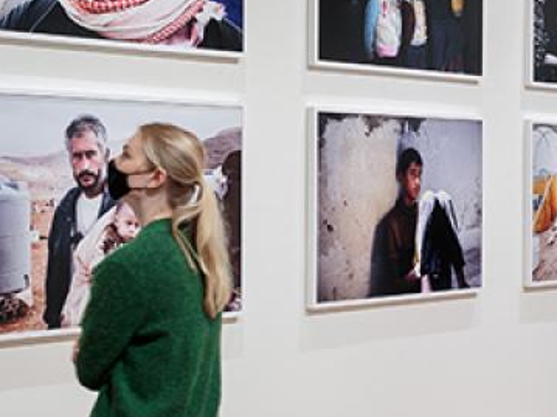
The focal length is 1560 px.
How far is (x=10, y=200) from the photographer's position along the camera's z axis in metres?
5.11

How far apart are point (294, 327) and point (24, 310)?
1.39m

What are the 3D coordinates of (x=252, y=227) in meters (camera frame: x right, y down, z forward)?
(-0.10, 0.07, 6.05)

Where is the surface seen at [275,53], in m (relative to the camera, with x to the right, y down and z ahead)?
(-0.01, -0.61, 6.11)

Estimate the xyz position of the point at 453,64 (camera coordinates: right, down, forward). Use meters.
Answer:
(0.80, -0.66, 7.06)

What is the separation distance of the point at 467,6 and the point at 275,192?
1595 mm

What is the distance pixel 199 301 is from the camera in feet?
12.3

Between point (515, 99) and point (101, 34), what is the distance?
2.79 m

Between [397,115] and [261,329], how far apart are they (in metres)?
1.21

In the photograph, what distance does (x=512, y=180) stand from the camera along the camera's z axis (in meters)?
7.51

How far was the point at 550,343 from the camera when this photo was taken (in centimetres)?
779

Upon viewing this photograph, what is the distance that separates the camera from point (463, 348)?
281 inches

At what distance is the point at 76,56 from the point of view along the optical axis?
5.33 m

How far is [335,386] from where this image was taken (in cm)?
642

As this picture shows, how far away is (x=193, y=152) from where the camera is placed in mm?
3724

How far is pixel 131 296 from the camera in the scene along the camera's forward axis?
144 inches
